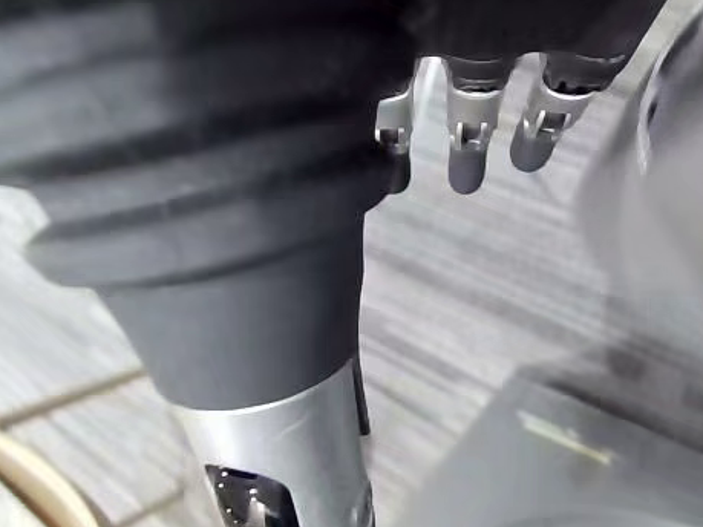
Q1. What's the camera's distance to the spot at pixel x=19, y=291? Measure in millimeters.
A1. ~1330 millimeters

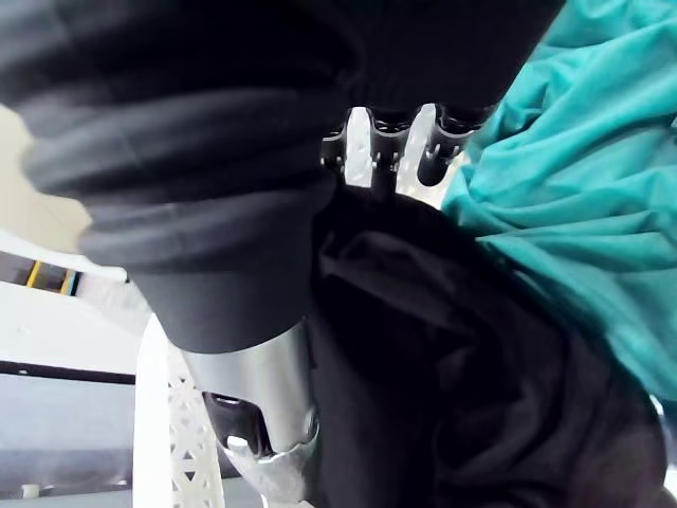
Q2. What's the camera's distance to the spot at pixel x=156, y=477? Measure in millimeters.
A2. ~146 millimeters

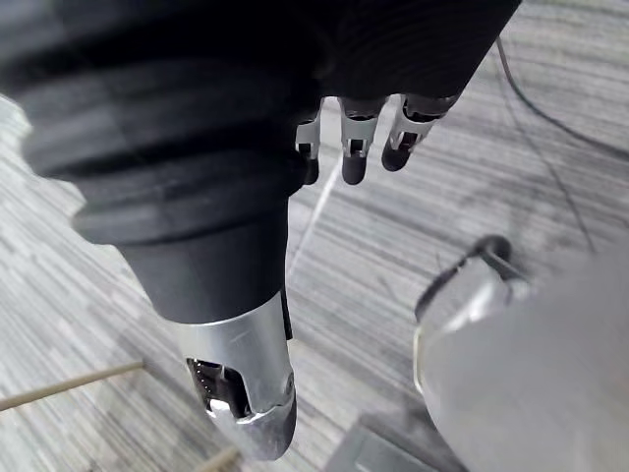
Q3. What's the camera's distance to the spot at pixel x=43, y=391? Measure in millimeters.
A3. ~600 millimeters

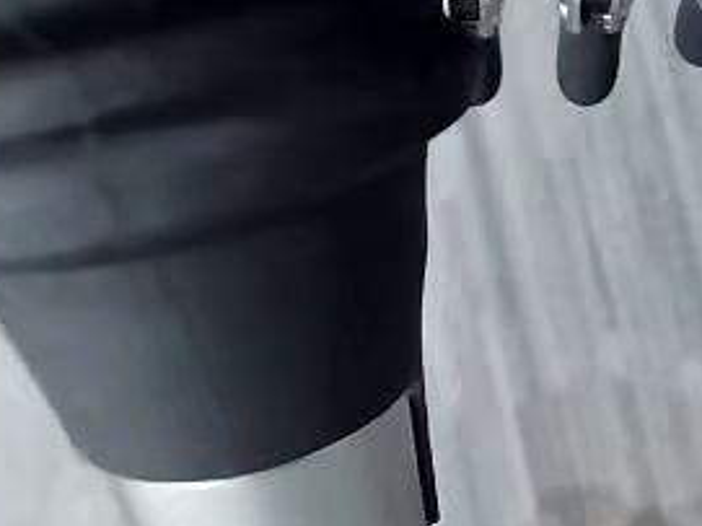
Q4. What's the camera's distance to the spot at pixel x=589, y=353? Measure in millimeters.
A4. ~819 millimeters

